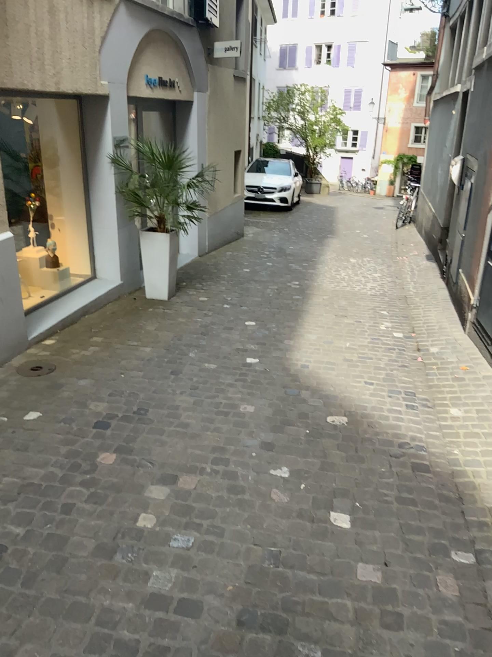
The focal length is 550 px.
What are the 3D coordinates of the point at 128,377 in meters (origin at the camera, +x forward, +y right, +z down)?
(3.81, -0.81, 0.39)

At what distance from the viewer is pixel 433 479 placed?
2.79m

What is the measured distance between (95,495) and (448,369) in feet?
9.34

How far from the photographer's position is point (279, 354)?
14.4ft

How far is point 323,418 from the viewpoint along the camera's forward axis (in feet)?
11.1

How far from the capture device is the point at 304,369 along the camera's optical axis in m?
4.12

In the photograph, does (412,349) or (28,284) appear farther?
(412,349)

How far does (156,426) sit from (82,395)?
0.64 m

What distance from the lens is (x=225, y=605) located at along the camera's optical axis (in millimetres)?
1970

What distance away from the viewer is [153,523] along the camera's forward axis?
7.77 feet

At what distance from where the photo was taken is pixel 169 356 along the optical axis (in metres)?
4.22

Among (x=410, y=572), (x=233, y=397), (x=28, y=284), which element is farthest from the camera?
(x=28, y=284)

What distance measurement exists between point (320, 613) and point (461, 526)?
874 millimetres

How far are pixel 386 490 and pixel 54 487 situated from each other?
1600mm

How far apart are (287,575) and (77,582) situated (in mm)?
793

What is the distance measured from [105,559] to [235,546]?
524mm

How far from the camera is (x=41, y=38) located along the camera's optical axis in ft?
12.7

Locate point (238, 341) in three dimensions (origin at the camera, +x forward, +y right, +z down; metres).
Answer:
(4.63, -0.06, 0.17)

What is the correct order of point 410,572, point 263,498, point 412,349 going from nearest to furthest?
point 410,572
point 263,498
point 412,349

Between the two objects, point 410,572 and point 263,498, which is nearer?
point 410,572

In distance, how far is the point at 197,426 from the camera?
3201 millimetres

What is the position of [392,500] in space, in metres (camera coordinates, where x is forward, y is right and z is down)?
(2.62, 0.70, 0.85)
